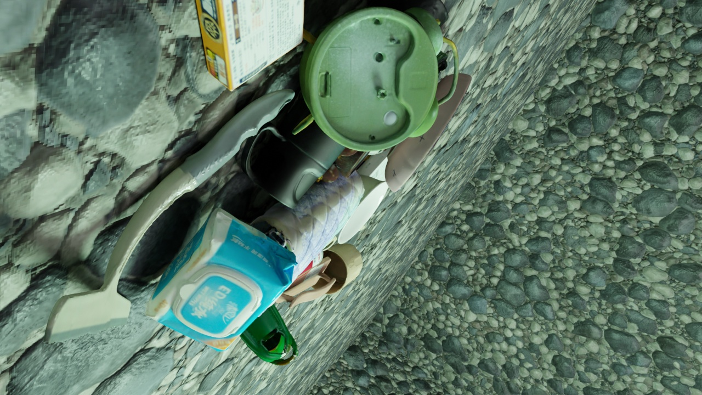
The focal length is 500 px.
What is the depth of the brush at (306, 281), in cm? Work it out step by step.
Edge pixels: (276, 303), (330, 259)
Actual size across the line of sight ~ 11.7 cm
Size in the image = sqrt((330 - 276)**2 + (303 - 259)**2) = 70 px
Distance from the camera = focal length * actual size / size in the image = 500 * 11.7 / 70 = 83.6 cm
